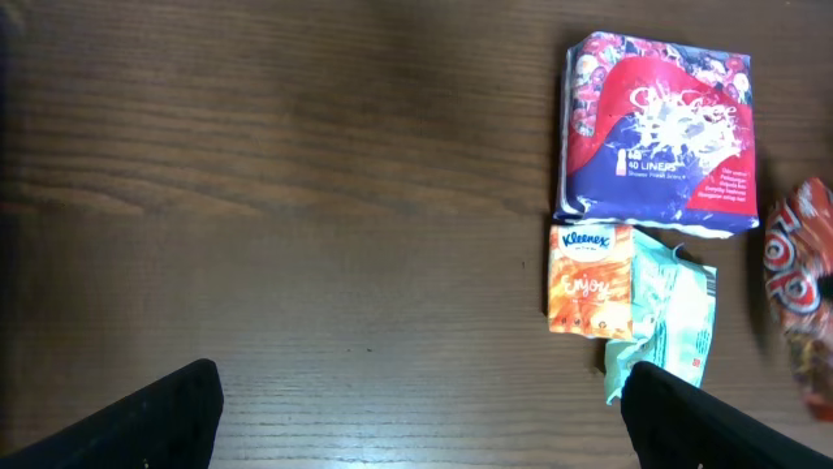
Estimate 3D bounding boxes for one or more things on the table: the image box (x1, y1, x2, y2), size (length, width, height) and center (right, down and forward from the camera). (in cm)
1. orange tissue packet: [548, 225, 635, 340], [7.6, 5.5, 3.2], [11.8, 3.2, 29.7] cm

